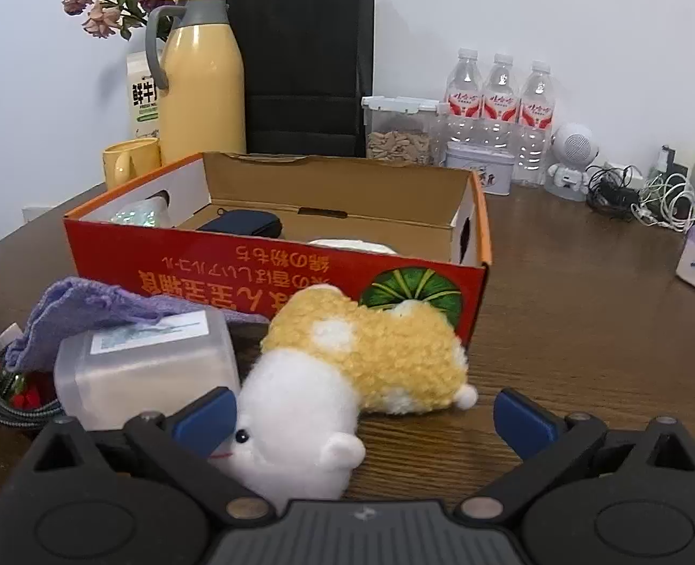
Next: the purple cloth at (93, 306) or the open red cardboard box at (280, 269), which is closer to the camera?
the purple cloth
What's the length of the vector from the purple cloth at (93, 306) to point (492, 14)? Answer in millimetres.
714mm
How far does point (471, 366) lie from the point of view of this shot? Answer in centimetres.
24.1cm
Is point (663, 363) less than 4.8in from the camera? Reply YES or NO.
NO
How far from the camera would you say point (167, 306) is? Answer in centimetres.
16.9cm
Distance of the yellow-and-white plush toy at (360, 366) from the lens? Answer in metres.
0.175m
